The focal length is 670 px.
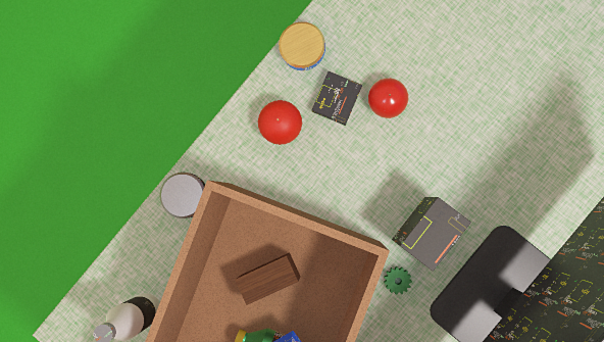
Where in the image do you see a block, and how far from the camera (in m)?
(267,279), 1.169 m

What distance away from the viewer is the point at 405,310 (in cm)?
123.3

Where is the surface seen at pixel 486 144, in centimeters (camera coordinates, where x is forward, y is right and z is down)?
(123.7, 33.7, -4.9)

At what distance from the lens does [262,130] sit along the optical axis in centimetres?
120.0

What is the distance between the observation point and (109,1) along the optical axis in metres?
2.152

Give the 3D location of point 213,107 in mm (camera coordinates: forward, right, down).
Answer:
(2120, -278, -199)

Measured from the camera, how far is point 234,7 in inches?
83.85

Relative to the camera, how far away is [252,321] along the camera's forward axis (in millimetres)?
1244

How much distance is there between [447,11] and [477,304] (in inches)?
21.18

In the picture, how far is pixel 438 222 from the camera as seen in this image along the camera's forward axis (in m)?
1.068

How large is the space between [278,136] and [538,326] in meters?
0.526

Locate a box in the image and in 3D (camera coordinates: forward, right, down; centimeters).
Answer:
[431, 231], at (106.8, 20.4, 9.5)

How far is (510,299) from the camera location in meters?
1.175

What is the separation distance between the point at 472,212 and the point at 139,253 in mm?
624

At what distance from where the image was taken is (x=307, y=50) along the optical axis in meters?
1.226

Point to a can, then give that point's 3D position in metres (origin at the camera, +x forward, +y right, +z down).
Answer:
(182, 194), at (1.228, -0.219, 0.043)

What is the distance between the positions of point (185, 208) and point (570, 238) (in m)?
0.664
